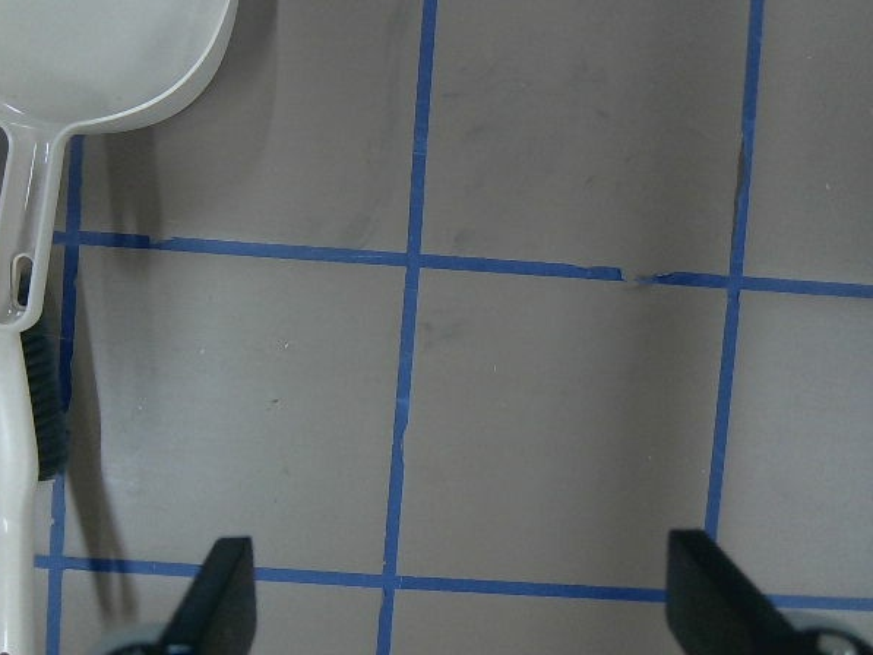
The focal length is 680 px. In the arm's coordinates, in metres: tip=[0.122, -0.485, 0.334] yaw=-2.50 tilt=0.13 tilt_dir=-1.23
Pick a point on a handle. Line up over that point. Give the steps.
Handle: pixel (19, 253)
Going straight down, the gripper lands at: (412, 393)
Error right in the image ~ -0.237 m
Error up in the image ~ 0.100 m
Image right, in the arm's axes = (cos(yaw), sin(yaw)) = (cos(-2.50), sin(-2.50)) = (-0.801, -0.598)
Image up, in the arm's axes = (-sin(yaw), cos(yaw)) = (0.598, -0.801)
Move = error right * image right + error up * image up = -0.237 * (-0.801, -0.598) + 0.100 * (0.598, -0.801) = (0.250, 0.062) m
Target = tip + move = (0.122, -0.485) + (0.250, 0.062) = (0.372, -0.423) m
Distance to move = sqrt(0.250**2 + 0.062**2) = 0.258 m
Lined up to begin with (within 0.02 m)? 0.258 >= 0.02, so no
